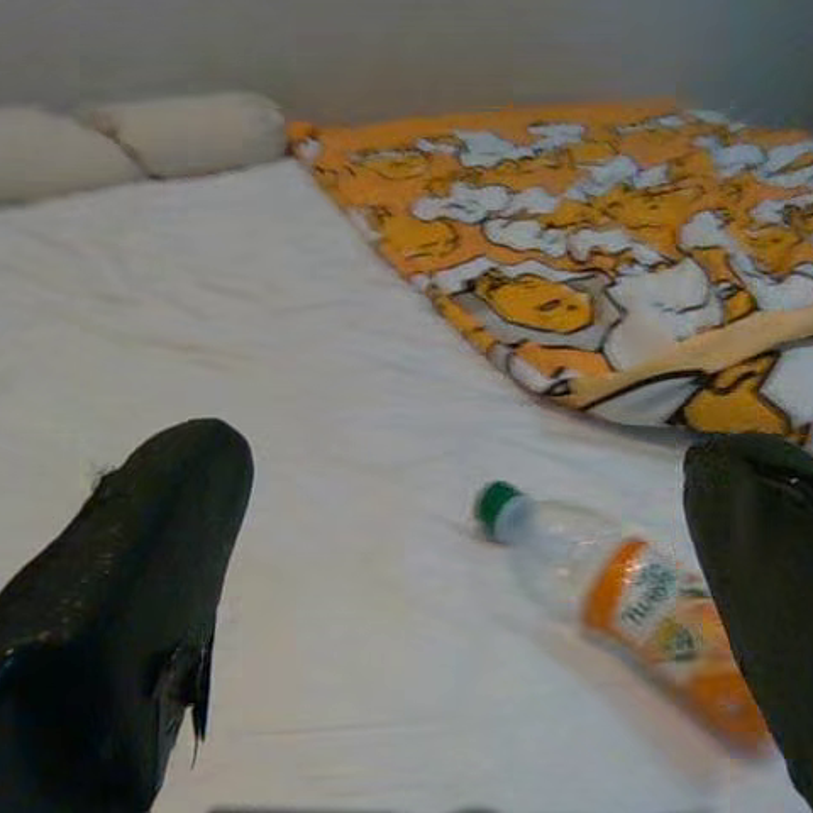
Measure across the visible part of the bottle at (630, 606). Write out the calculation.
Actual size ≈ 5.2 cm
Edges: (606, 641), (665, 558)
Apparent size = √((665 − 606)² + (641 − 558)²) = 102 px
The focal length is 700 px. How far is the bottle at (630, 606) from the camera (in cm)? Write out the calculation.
Depth = focal length × actual size ÷ apparent size = 700 × 5.2 ÷ 102 = 35.7 cm
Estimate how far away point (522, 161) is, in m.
1.096
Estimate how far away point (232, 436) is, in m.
0.098
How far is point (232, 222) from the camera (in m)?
0.923
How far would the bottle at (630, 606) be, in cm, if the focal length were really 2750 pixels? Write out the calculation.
Depth = focal length × actual size ÷ apparent size = 2750 × 5.2 ÷ 102 = 140.2 cm
